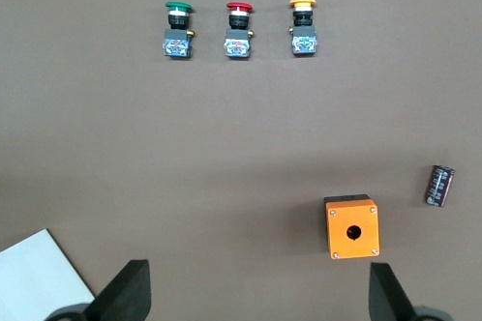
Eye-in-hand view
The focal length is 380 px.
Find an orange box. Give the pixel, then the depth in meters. (352, 228), 0.565 m
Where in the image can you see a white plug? White plug not found
